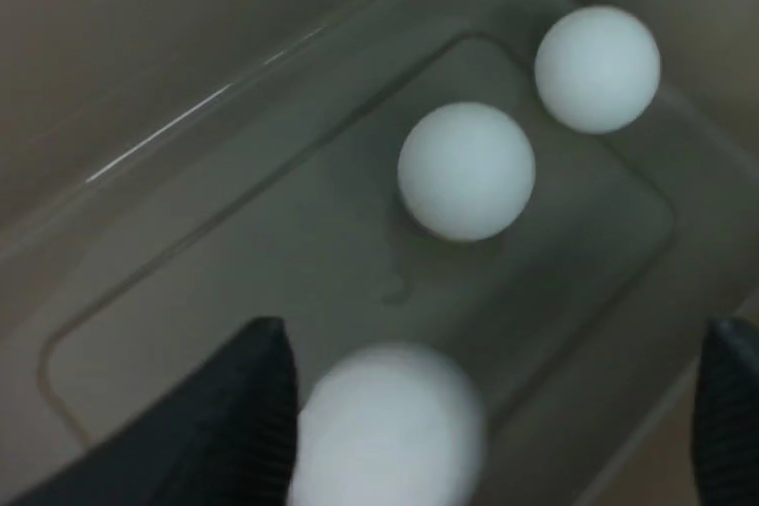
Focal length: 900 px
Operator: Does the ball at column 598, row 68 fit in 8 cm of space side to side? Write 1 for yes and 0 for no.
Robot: 1
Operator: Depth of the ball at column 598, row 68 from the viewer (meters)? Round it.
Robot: 0.28
